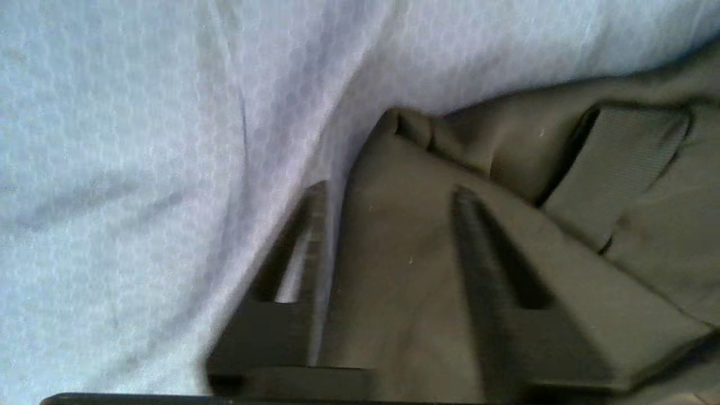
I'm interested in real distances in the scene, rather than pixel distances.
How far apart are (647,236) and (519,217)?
0.365 feet

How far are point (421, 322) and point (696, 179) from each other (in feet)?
0.599

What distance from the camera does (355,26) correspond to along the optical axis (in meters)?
0.158

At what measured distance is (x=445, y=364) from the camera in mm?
234

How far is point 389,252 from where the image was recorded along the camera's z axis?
18.1cm

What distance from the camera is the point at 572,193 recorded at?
0.205m

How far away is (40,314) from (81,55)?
0.393 ft

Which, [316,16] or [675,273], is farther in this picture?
[675,273]

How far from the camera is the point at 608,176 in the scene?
0.200m

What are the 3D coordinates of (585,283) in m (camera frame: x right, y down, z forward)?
(0.139, 0.046, 0.224)

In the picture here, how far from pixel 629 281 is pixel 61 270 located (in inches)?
12.81

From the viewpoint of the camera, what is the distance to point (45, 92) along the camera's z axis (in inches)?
5.59

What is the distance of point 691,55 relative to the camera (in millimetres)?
200

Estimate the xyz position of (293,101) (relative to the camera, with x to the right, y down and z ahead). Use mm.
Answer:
(-29, -47, 162)

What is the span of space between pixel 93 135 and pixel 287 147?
0.079m

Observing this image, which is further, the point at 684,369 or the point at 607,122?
the point at 684,369

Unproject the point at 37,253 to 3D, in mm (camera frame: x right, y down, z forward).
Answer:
(-142, 20, 160)

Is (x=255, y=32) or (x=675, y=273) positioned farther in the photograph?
(x=675, y=273)

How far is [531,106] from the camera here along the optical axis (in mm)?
182

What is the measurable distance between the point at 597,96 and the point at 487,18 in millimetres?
70

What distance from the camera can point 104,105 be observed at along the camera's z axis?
0.487ft
